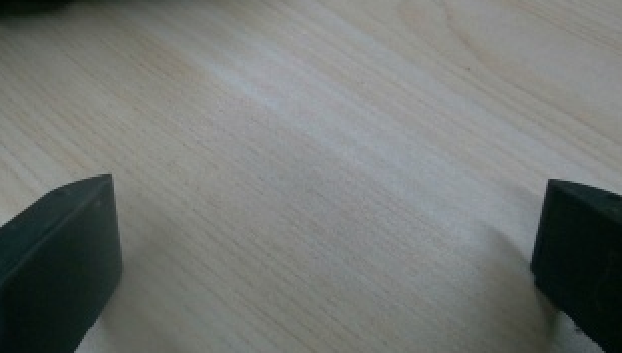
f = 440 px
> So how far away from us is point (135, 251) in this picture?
I'd estimate 3.9 in.
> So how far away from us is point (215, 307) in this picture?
I'd estimate 3.7 in.
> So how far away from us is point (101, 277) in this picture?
I'd estimate 2.9 in.
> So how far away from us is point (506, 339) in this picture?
I'd estimate 3.8 in.
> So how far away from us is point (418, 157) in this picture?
I'd estimate 4.5 in.
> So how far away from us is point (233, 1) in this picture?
I'd estimate 5.3 in.
